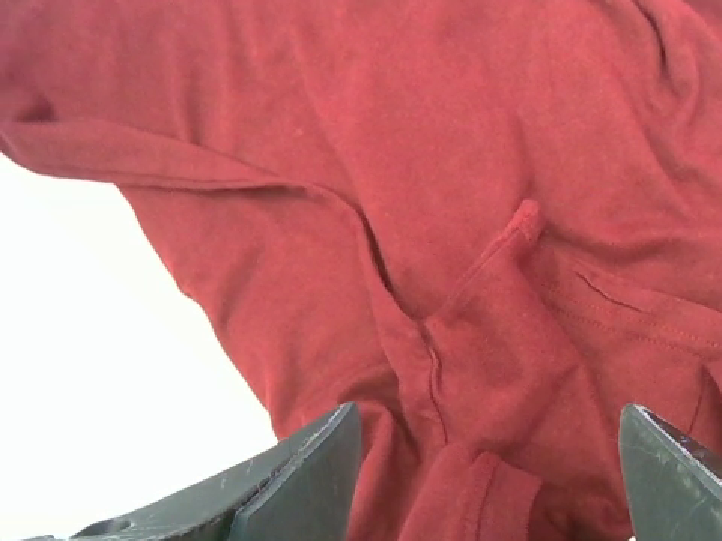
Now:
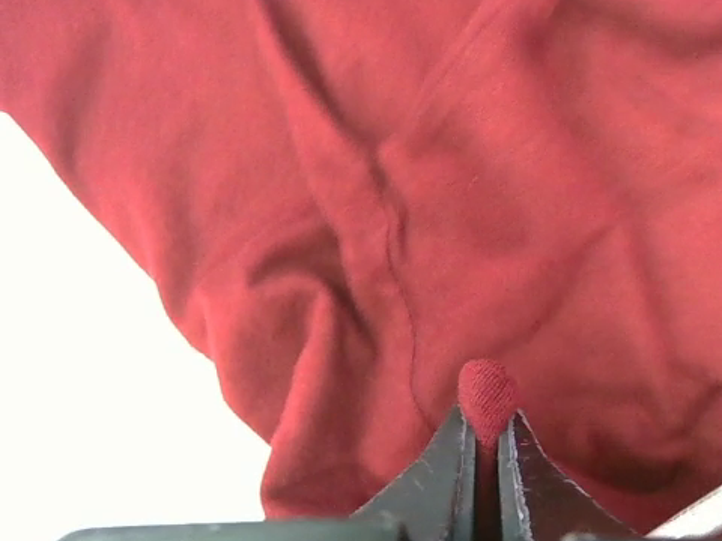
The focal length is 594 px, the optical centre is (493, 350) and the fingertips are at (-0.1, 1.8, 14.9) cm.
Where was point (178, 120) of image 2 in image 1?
[300, 302]
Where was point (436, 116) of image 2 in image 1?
[463, 302]
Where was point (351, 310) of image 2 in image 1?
[403, 426]
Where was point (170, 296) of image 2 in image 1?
[277, 416]
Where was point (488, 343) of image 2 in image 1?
[494, 445]
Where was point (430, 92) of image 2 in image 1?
[459, 289]
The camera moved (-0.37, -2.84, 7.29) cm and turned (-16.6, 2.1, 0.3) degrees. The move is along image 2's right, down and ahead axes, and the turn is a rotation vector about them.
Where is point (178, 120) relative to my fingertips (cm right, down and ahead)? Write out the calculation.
Match in image 1: (300, 302)
Lens distortion: small
With the camera's turn undone = (300, 302) rotated by (16.6, -2.1, -0.3) degrees = (260, 119)
Shift in x = 260 - 178 = 82 px
Pixels from centre = 260 - 493 = -233 px
Depth = (focal length * move right - pixels from centre * move ahead) / shift = (594 * (-0.37) - (-233) * 7.29) / 82 = (-219.78 - (-1698.57)) / 82 = 1478.79 / 82 = 18.0 cm
Right of the camera: about -9.7 cm
Down from the camera: about -7.1 cm
From the fingertips = (right, down, depth) - fingertips = (-9.7, -7.1, 18.0) - (-0.1, 1.8, 14.9) = (-9.6, -8.9, 3.1) cm
If I closed now, would that point be between the fingertips? no
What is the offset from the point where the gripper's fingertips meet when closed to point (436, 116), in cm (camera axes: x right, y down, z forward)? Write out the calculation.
Match in image 1: (463, 302)
Lens distortion: small
With the camera's turn undone = (463, 302) rotated by (16.6, -2.1, -0.3) degrees = (437, 119)
Shift in y = 119 - 116 = 3 px, too small to triangulate
Depth by eye: about 15.7 cm
Right of the camera = (x - centre x) * depth / focal length = (436 - 493) * 15.7 / 594 = -1.5 cm
Down from the camera = (y - centre y) * depth / focal length = (116 - 350) * 15.7 / 594 = -6.2 cm
From the fingertips = (right, down, depth) - fingertips = (-1.5, -6.2, 15.7) - (-0.1, 1.8, 14.9) = (-1.4, -8.0, 0.8) cm
If I closed now, would that point be between the fingertips? no
